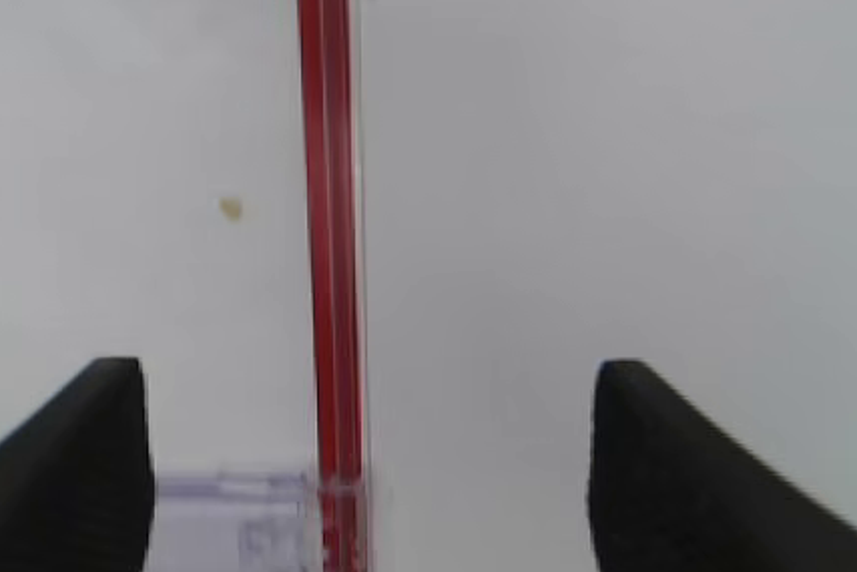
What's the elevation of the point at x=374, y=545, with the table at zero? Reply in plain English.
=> Its height is 0 mm.
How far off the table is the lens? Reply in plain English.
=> It's 203 mm up.
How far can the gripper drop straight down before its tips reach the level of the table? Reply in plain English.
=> I'd estimate 100 mm.
